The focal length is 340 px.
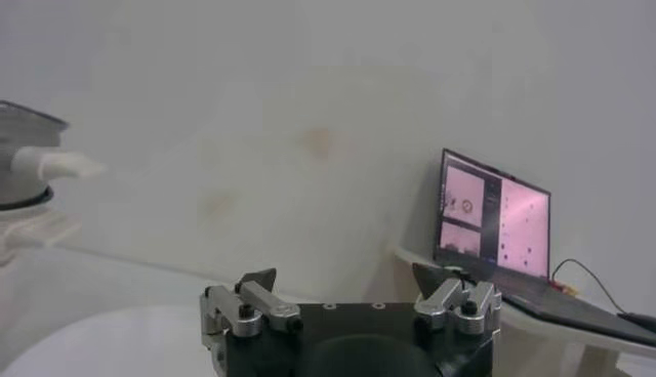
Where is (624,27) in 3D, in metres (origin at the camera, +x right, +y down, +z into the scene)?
(0.850, -0.484, 0.968)

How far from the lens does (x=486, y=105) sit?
84.0cm

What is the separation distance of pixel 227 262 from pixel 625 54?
1239 millimetres

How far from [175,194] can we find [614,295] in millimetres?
1287

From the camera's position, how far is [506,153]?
87.3cm

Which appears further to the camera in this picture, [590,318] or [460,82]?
[460,82]

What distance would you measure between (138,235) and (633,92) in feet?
4.50

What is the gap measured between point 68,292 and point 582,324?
72.5cm

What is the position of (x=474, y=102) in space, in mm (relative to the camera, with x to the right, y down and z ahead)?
(353, -226, 828)

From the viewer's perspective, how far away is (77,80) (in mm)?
561

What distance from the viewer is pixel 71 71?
55.7cm

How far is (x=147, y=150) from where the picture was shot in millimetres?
610

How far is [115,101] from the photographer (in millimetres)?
584

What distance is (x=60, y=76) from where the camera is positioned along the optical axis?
55.3cm

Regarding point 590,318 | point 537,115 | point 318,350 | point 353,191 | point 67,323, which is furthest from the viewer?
point 537,115

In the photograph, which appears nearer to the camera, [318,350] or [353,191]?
[318,350]

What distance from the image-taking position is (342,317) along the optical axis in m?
0.16

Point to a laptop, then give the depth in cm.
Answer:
[490,227], 79.3 cm
